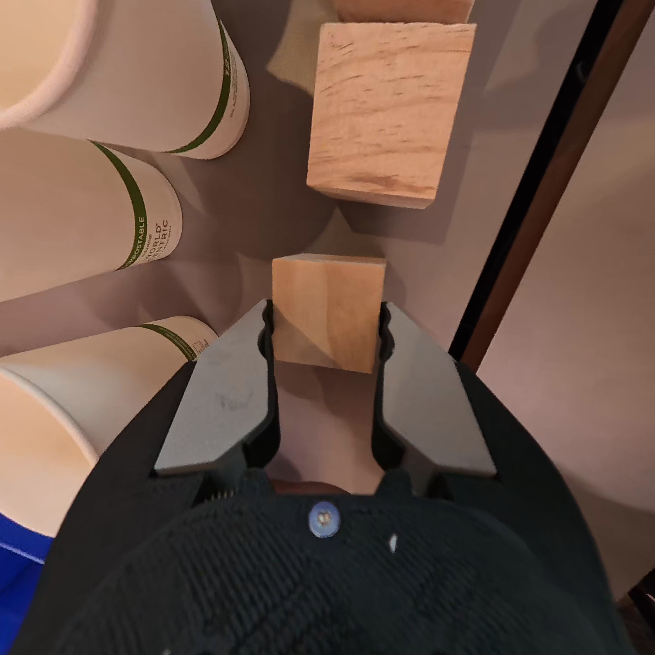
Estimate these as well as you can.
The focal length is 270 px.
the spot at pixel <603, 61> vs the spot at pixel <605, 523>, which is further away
spot at pixel <605, 523>

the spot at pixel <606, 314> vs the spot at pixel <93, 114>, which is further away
spot at pixel <606, 314>

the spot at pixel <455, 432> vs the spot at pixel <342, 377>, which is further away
spot at pixel <342, 377>

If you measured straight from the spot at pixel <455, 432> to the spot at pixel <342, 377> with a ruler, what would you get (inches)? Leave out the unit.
5.0

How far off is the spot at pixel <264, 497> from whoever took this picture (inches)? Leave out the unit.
2.1

